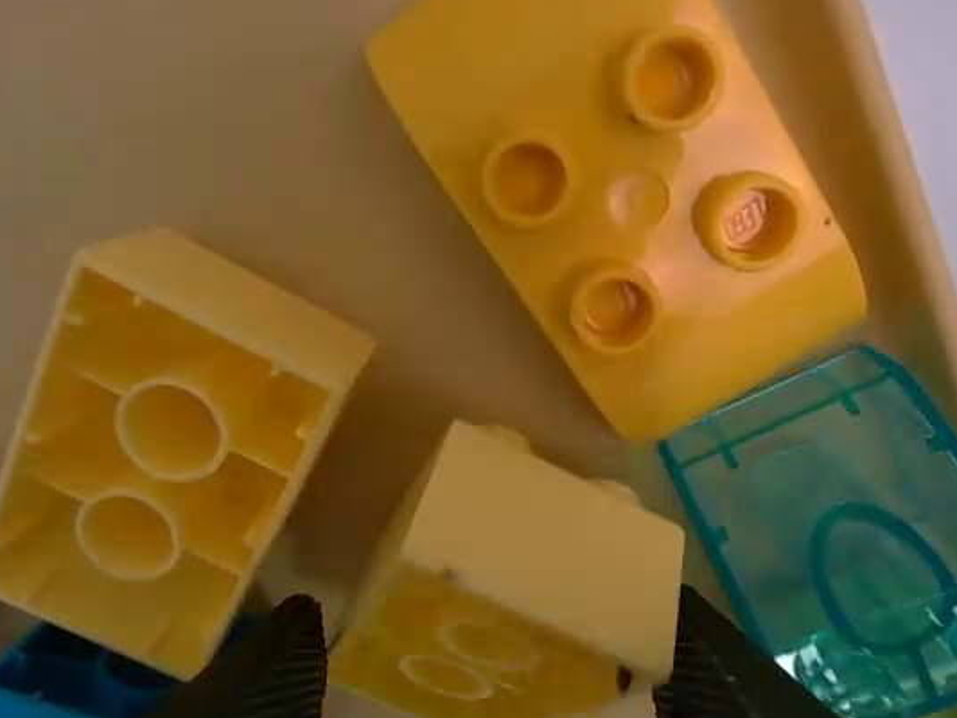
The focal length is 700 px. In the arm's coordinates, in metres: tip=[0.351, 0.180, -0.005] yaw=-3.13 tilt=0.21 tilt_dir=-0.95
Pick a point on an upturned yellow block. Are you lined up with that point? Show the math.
Upturned yellow block: pixel (158, 442)
Spot straight below the gripper: (491, 629)
Gap right in the image: about -0.040 m
Gap up in the image: about 0.027 m
Image right, in the arm's axes = (cos(yaw), sin(yaw)) = (cos(-3.13), sin(-3.13)) = (-1.000, -0.012)
Image up, in the arm's axes = (-sin(yaw), cos(yaw)) = (0.012, -1.000)
Move = gap right * image right + gap up * image up = -0.040 * (-1.000, -0.012) + 0.027 * (0.012, -1.000) = (0.040, -0.027) m
Target = tip + move = (0.351, 0.180) + (0.040, -0.027) = (0.391, 0.153) m
Length of the move = sqrt(0.040^2 + (-0.027)^2) = 0.048 m
Lined up (within 0.02 m)? 0.048 >= 0.02, so no
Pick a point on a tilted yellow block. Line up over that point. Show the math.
Tilted yellow block: pixel (526, 550)
Spot straight below the gripper: (491, 629)
Gap right in the image: about 0.005 m
Gap up in the image: about 0.019 m
Image right, in the arm's axes = (cos(yaw), sin(yaw)) = (cos(-3.13), sin(-3.13)) = (-1.000, -0.012)
Image up, in the arm's axes = (-sin(yaw), cos(yaw)) = (0.012, -1.000)
Move = gap right * image right + gap up * image up = 0.005 * (-1.000, -0.012) + 0.019 * (0.012, -1.000) = (-0.005, -0.019) m
Target = tip + move = (0.351, 0.180) + (-0.005, -0.019) = (0.346, 0.161) m
Length of the move = sqrt((-0.005)^2 + (-0.019)^2) = 0.01965 m
Already lined up (within 0.02 m)? 0.01965 < 0.02, so yes
